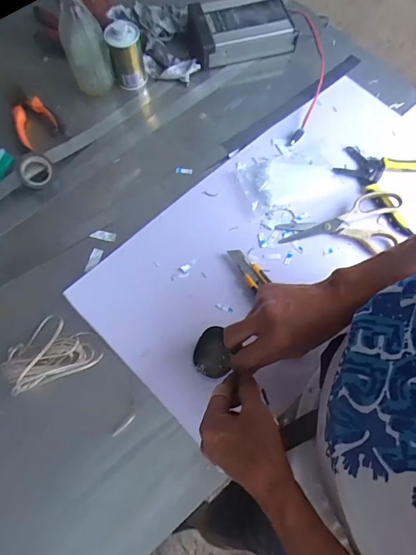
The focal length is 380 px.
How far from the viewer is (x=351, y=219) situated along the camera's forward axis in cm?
56.8

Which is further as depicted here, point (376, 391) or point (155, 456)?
point (155, 456)

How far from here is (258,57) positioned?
0.71 metres

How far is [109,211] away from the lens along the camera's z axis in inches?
23.80

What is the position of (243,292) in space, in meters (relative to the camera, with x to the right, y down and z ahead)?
(0.051, 0.022, 0.535)

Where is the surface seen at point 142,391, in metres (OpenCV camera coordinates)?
(-0.086, 0.151, 0.496)

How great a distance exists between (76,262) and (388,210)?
0.47 m

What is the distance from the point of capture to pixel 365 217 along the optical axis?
0.57 m

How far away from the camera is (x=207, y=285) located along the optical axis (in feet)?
1.78

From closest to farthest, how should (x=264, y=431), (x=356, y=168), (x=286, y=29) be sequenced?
(x=264, y=431), (x=356, y=168), (x=286, y=29)

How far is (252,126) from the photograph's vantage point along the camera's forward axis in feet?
2.29

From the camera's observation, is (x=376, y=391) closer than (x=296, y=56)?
Yes

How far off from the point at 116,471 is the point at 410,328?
1.260 feet

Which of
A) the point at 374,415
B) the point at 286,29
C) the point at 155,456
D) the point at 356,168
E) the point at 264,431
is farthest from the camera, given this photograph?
the point at 286,29

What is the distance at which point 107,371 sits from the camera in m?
0.50

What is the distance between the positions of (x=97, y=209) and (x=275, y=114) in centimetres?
36.8

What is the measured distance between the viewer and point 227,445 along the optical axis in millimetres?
354

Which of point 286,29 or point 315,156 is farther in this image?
point 286,29

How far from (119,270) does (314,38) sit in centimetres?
58.6

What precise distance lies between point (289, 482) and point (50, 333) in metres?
0.36

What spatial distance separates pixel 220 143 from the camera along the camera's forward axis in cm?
68.5

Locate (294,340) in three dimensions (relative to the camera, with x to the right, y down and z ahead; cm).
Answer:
(8.7, 6.3, 37.8)

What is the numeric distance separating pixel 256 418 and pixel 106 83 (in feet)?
2.04
